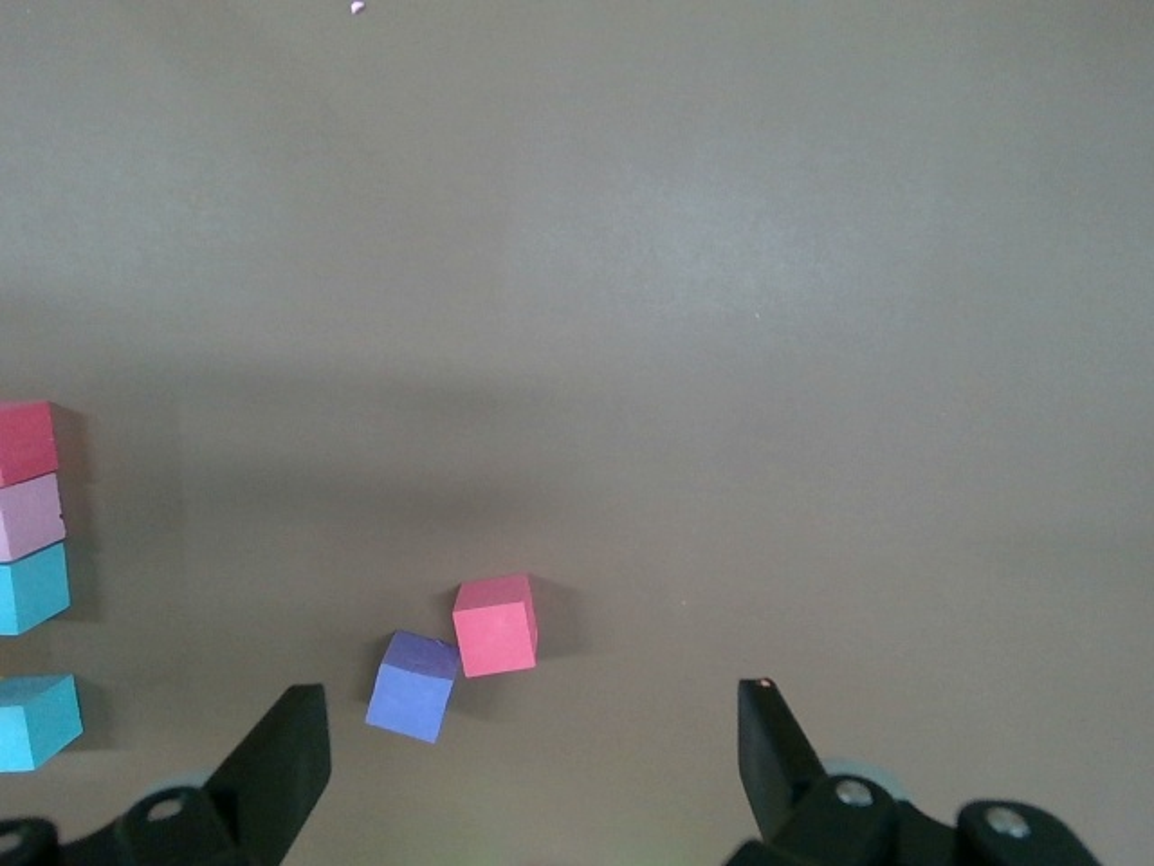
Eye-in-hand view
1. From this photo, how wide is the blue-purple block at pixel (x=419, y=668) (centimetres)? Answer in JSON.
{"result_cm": 6.2}
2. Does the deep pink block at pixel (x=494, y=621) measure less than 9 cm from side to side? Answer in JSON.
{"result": true}
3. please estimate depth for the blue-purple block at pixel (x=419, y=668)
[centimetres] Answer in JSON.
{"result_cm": 58.1}
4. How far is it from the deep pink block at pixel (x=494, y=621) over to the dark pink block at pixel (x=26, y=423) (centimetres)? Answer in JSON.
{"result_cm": 42.0}
